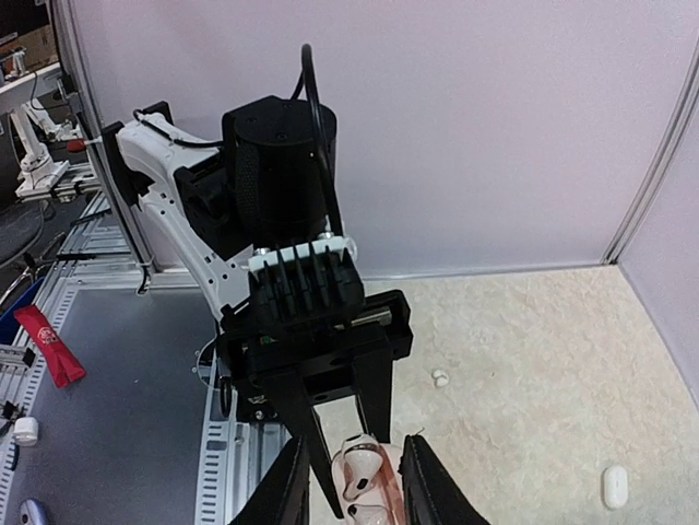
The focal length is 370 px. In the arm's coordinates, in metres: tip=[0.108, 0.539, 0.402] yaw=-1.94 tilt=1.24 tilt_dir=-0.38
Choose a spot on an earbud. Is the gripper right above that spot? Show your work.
Earbud: at (369, 511)
Spot straight below the gripper: (353, 493)
Gap right in the picture ≈ 0.006 m
Gap up in the picture ≈ -0.008 m
Picture right, in the arm's axes = (cos(yaw), sin(yaw)) = (cos(-1.94), sin(-1.94)) = (-0.361, -0.933)
Picture up, in the arm's axes = (-sin(yaw), cos(yaw)) = (0.933, -0.361)
Move = gap right * picture right + gap up * picture up = 0.006 * (-0.361, -0.933) + (-0.008) * (0.933, -0.361) = (-0.010, -0.003) m
New position = tip + move = (0.108, 0.539) + (-0.010, -0.003) = (0.098, 0.536) m
Distance to move = sqrt((-0.010)^2 + (-0.003)^2) = 0.010 m
Lined up (within 0.02 m)? 0.010 < 0.02, so yes
